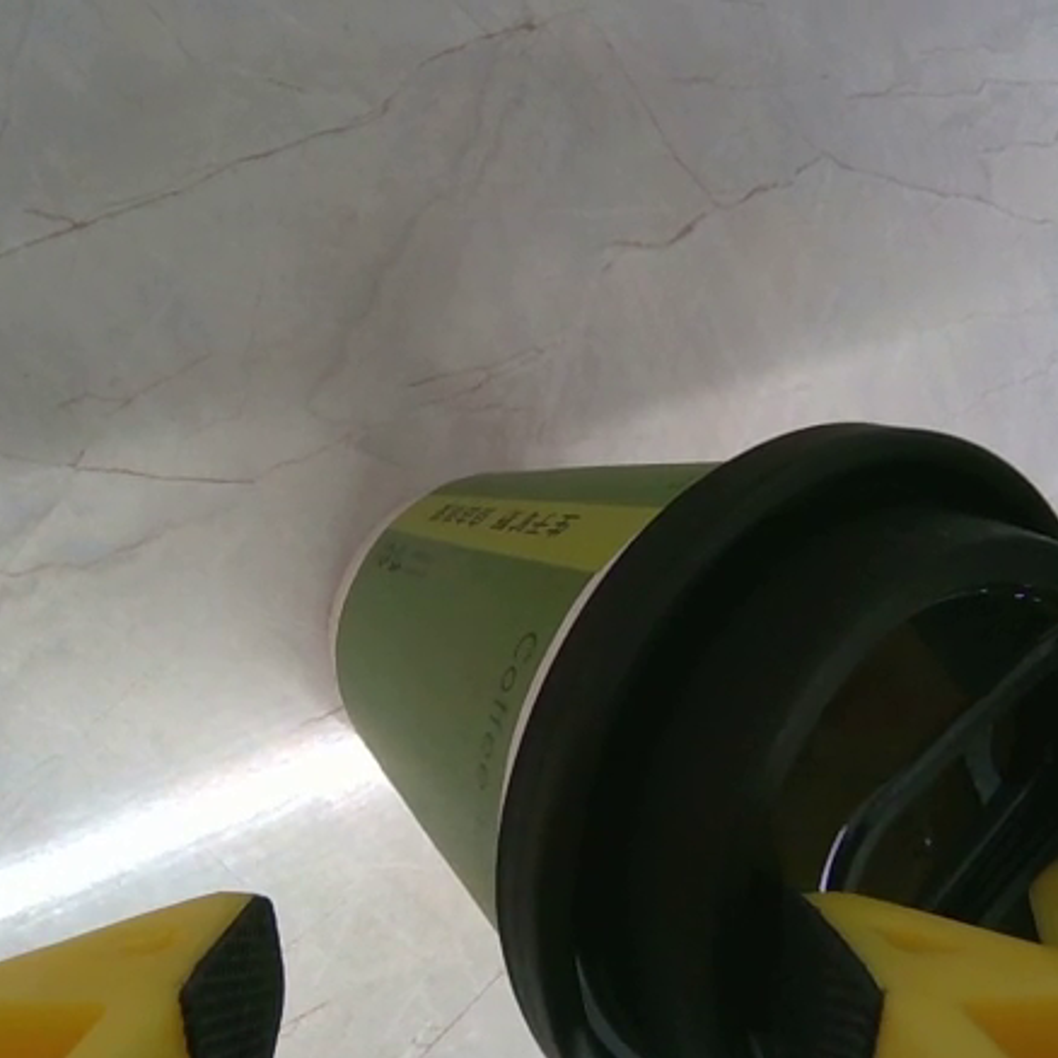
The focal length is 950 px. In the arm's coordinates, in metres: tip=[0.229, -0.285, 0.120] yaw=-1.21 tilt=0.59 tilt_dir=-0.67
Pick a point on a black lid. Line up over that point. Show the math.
Black lid: pixel (822, 798)
Spot straight below the gripper: (525, 941)
Gap right in the image ≈ 0.031 m
Gap up in the image ≈ 0.011 m
Image right, in the arm's axes = (cos(yaw), sin(yaw)) = (cos(-1.21), sin(-1.21)) = (0.353, -0.936)
Image up, in the arm's axes = (-sin(yaw), cos(yaw)) = (0.936, 0.353)
Move = gap right · image right + gap up · image up = 0.031 · (0.353, -0.936) + 0.011 · (0.936, 0.353) = (0.021, -0.025) m
Goal = tip + move = (0.229, -0.285) + (0.021, -0.025) = (0.250, -0.310) m
Distance to move = √(0.021² + (-0.025)²) = 0.033 m
Already lined up (within 0.02 m)? 0.033 ≥ 0.02, so no
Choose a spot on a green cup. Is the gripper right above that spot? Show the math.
Green cup: pixel (472, 653)
Spot straight below the gripper: (525, 941)
Gap right in the image ≈ 0.010 m (as if seen from straight overhead; perspective puts the point's pixel left of the landing spot)
Gap up in the image ≈ 0.021 m
Image right, in the arm's axes = (cos(yaw), sin(yaw)) = (cos(-1.21), sin(-1.21)) = (0.353, -0.936)
Image up, in the arm's axes = (-sin(yaw), cos(yaw)) = (0.936, 0.353)
Move = gap right · image right + gap up · image up = 0.010 · (0.353, -0.936) + 0.021 · (0.936, 0.353) = (0.023, -0.002) m
Goal = tip + move = (0.229, -0.285) + (0.023, -0.002) = (0.252, -0.287) m
Distance to move = √(0.023² + (-0.002)²) = 0.023 m
Lined up (within 0.02 m)? 0.023 ≥ 0.02, so no
